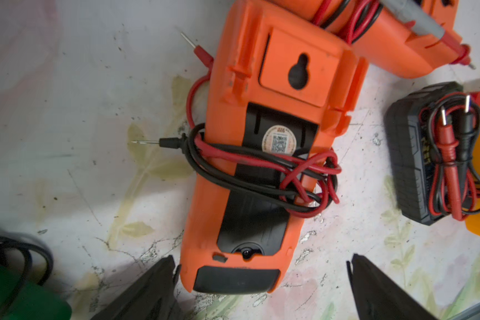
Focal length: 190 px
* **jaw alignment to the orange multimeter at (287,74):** right by 12 mm; up by 82 mm
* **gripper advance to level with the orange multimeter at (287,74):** 42 mm
